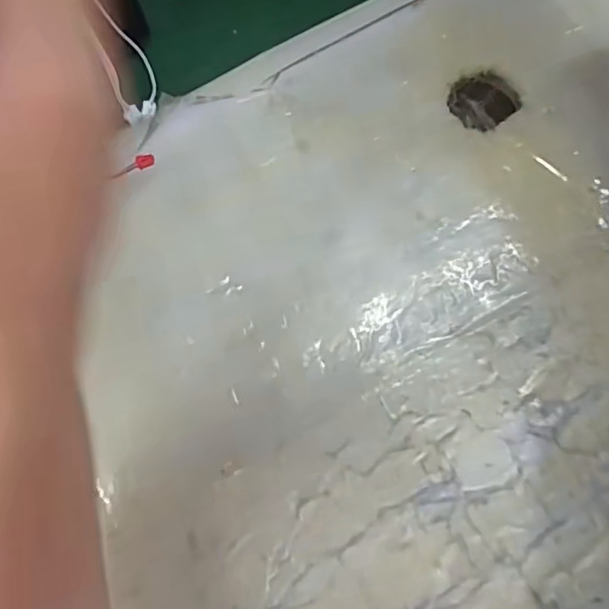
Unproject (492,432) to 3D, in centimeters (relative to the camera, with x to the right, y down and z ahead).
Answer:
(9.9, 6.4, 34.3)

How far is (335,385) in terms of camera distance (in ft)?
1.137

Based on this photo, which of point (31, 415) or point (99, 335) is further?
point (99, 335)

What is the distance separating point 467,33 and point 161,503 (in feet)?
1.118

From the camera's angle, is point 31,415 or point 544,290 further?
point 544,290

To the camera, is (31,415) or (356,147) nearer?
(31,415)

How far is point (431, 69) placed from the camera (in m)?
0.373

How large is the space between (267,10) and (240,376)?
25.7cm

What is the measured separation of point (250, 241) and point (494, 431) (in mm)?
171

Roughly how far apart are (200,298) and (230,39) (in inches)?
7.47

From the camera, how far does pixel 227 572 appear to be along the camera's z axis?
0.335m

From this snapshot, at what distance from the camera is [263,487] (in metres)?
0.340

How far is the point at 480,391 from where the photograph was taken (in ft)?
1.135

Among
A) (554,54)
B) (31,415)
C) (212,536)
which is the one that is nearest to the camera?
(31,415)

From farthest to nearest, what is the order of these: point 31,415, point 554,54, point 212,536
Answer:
point 554,54, point 212,536, point 31,415

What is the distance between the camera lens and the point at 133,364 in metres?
0.343

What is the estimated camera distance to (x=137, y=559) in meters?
0.334

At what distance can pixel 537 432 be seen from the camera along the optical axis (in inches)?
13.50

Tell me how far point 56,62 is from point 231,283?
0.800 feet

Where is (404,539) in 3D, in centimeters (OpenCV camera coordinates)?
(5.0, 11.5, 33.7)

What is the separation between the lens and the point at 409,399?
0.345m

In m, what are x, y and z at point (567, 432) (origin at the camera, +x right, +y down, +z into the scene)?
(0.140, 0.064, 0.346)

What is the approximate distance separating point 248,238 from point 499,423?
17.3 cm
